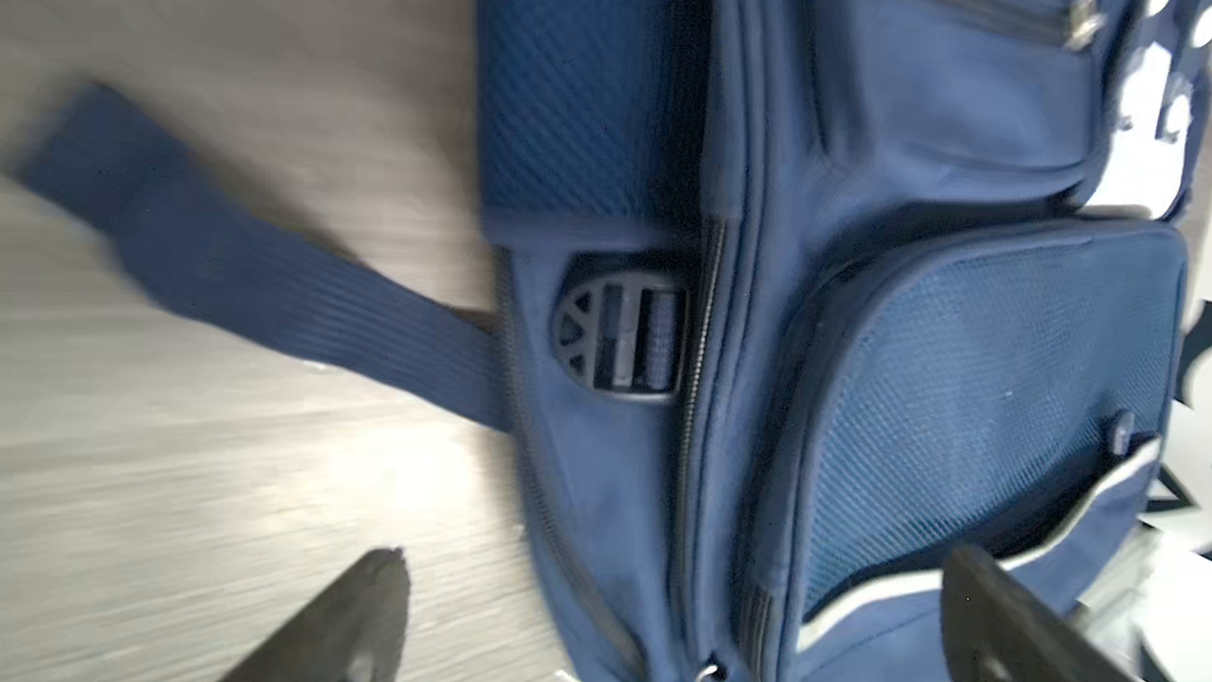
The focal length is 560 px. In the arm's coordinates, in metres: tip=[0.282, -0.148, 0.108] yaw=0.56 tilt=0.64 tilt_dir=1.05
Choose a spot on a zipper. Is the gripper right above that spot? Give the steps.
Zipper: at (528, 470)
Where the gripper would land: (521, 439)
Error right in the picture ≈ 0.003 m
Error up in the picture ≈ -0.011 m
Picture right, in the arm's axes = (cos(yaw), sin(yaw)) = (cos(0.56), sin(0.56)) = (0.847, 0.531)
Picture up, in the arm's axes = (-sin(yaw), cos(yaw)) = (-0.531, 0.847)
Move = error right · picture right + error up · picture up = 0.003 · (0.847, 0.531) + (-0.011) · (-0.531, 0.847) = (0.008, -0.008) m
New position = tip + move = (0.282, -0.148) + (0.008, -0.008) = (0.290, -0.156) m
Length of the move = √(0.008² + (-0.008)²) = 0.011 m
Lined up (within 0.02 m)? 0.011 < 0.02, so yes
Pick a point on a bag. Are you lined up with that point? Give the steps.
Bag: at (825, 74)
Where the gripper would land: (521, 439)
Error right in the picture ≈ 0.055 m
Error up in the picture ≈ 0.085 m
Picture right, in the arm's axes = (cos(yaw), sin(yaw)) = (cos(0.56), sin(0.56)) = (0.847, 0.531)
Picture up, in the arm's axes = (-sin(yaw), cos(yaw)) = (-0.531, 0.847)
Move = error right · picture right + error up · picture up = 0.055 · (0.847, 0.531) + 0.085 · (-0.531, 0.847) = (0.001, 0.101) m
New position = tip + move = (0.282, -0.148) + (0.001, 0.101) = (0.283, -0.047) m
Length of the move = √(0.001² + 0.101²) = 0.101 m
Lined up (within 0.02 m)? 0.101 ≥ 0.02, so no
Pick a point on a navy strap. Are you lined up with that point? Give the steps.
Navy strap: at (237, 274)
Where the gripper would land: (521, 439)
Error right in the picture ≈ -0.058 m
Error up in the picture ≈ 0.043 m
Picture right, in the arm's axes = (cos(yaw), sin(yaw)) = (cos(0.56), sin(0.56)) = (0.847, 0.531)
Picture up, in the arm's axes = (-sin(yaw), cos(yaw)) = (-0.531, 0.847)
Move = error right · picture right + error up · picture up = -0.058 · (0.847, 0.531) + 0.043 · (-0.531, 0.847) = (-0.072, 0.006) m
New position = tip + move = (0.282, -0.148) + (-0.072, 0.006) = (0.210, -0.142) m
Length of the move = √((-0.072)² + 0.006²) = 0.072 m
Lined up (within 0.02 m)? 0.072 ≥ 0.02, so no
